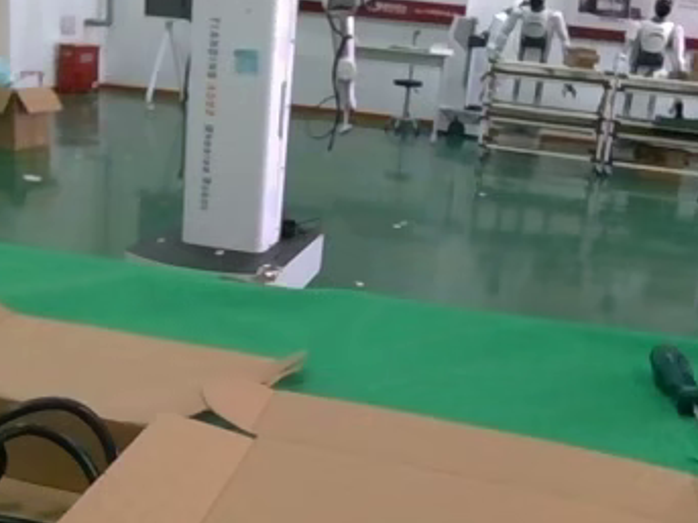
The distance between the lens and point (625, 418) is 0.60 metres.
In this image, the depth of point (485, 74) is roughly 6.17 metres.
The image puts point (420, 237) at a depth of 4.00 metres.
